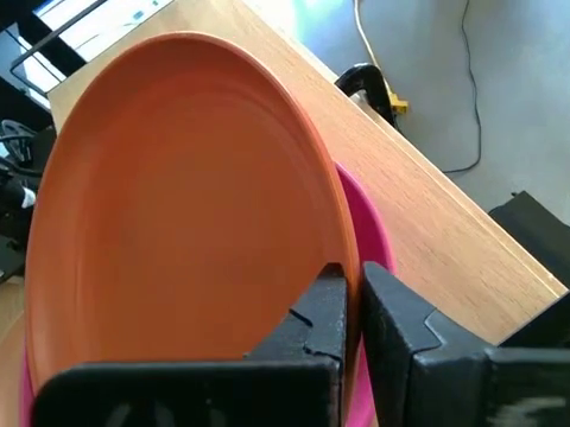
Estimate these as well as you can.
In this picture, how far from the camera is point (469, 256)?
I'd estimate 0.204 meters.
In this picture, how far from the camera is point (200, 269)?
I'd estimate 0.161 meters.
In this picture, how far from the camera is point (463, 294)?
I'd estimate 0.195 meters.
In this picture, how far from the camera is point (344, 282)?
I'd estimate 0.089 meters.
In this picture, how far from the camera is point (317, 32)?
I'd estimate 1.862 meters.
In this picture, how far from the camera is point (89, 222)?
I'd estimate 0.191 meters.
